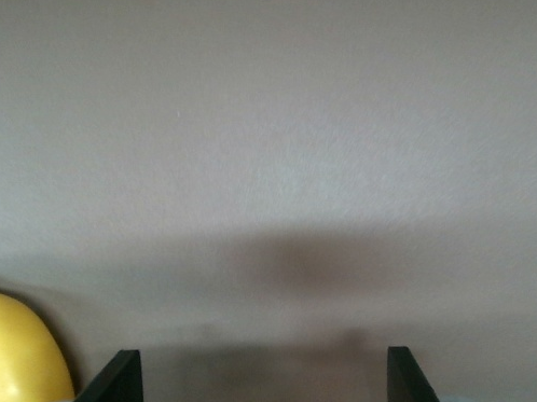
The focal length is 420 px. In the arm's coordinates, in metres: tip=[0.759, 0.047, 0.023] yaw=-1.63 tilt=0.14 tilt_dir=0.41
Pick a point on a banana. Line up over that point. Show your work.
Banana: pixel (5, 368)
Going straight down, the gripper lands at: (275, 335)
Error right in the image ~ -0.115 m
Error up in the image ~ -0.008 m
Image right, in the arm's axes = (cos(yaw), sin(yaw)) = (cos(-1.63), sin(-1.63)) = (-0.059, -0.998)
Image up, in the arm's axes = (-sin(yaw), cos(yaw)) = (0.998, -0.059)
Move = error right * image right + error up * image up = -0.115 * (-0.059, -0.998) + (-0.008) * (0.998, -0.059) = (-0.001, 0.115) m
New position = tip + move = (0.759, 0.047) + (-0.001, 0.115) = (0.758, 0.162) m
Distance to move = sqrt((-0.001)**2 + 0.115**2) = 0.115 m
Lined up before moving (within 0.02 m)? 0.115 >= 0.02, so no
